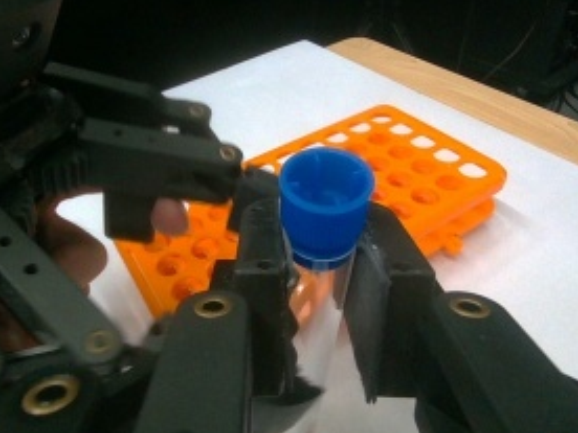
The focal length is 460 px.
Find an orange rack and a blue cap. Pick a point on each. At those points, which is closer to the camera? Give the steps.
Orange rack: at (438, 178), depth: about 30.2 cm
Blue cap: at (310, 172), depth: about 8.1 cm
Comparison: 8.1 < 30.2
Answer: blue cap
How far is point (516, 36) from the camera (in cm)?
135.0
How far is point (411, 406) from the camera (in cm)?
23.9
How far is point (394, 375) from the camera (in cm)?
8.0
